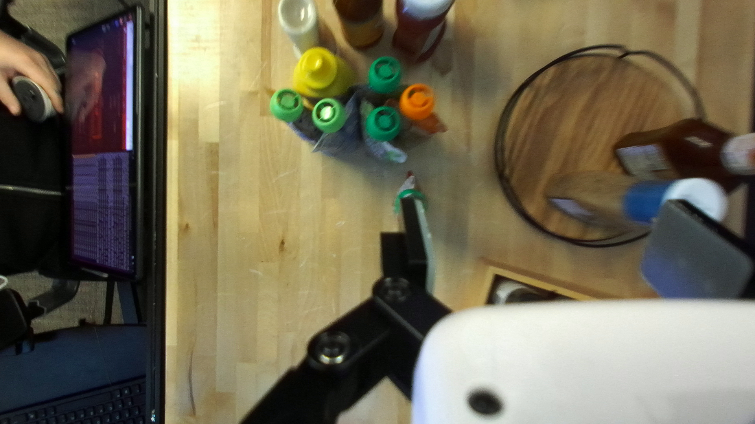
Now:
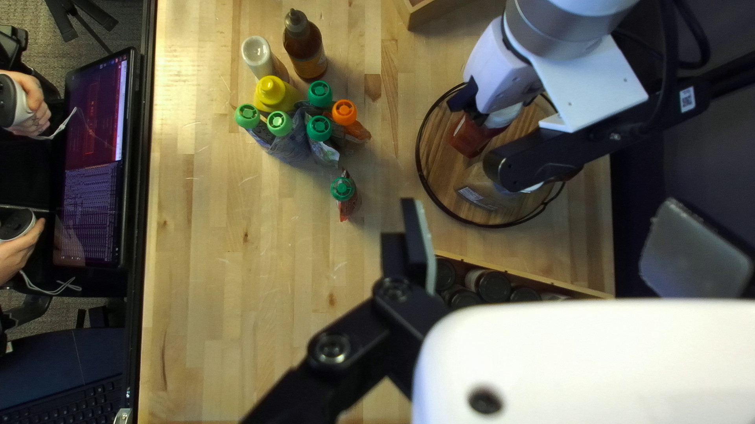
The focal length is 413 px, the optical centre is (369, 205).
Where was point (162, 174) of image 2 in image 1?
[182, 167]
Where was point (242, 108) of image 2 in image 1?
[280, 95]
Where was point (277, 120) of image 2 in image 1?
[327, 112]
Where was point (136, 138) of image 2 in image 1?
[149, 122]
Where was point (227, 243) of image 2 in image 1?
[260, 251]
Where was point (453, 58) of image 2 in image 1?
[550, 17]
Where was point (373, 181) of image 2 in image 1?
[439, 179]
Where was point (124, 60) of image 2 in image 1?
[130, 21]
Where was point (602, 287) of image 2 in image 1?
hidden
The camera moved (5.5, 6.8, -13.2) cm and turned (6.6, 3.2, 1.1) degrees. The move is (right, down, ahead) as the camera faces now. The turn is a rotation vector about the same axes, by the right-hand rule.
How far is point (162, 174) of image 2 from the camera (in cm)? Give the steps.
Same point in image 1: (182, 167)
Lens distortion: small
Without the rotation = (182, 167) rotated by (-6.6, -3.2, -1.1) degrees = (154, 218)
Disparity in y = 218 - 174 = 44 px
Pixels from centre = 218 - 205 = 13 px
Depth = (focal length × move down - pixels from centre × move ahead) / disparity = (413 × 6.8 - 13 × (-13.2)) / 44 = (2808.4 - (-171.6)) / 44 = 2980 / 44 = 67.7 cm
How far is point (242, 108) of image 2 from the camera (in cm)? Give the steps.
Same point in image 1: (280, 95)
Lens distortion: small
Without the rotation = (280, 95) rotated by (-6.6, -3.2, -1.1) degrees = (256, 145)
Disparity in y = 145 - 108 = 37 px
Pixels from centre = 145 - 205 = -60 px
Depth = (focal length × move down - pixels from centre × move ahead) / disparity = (413 × 6.8 - (-60) × (-13.2)) / 37 = (2808.4 - 792) / 37 = 2016.4 / 37 = 54.5 cm
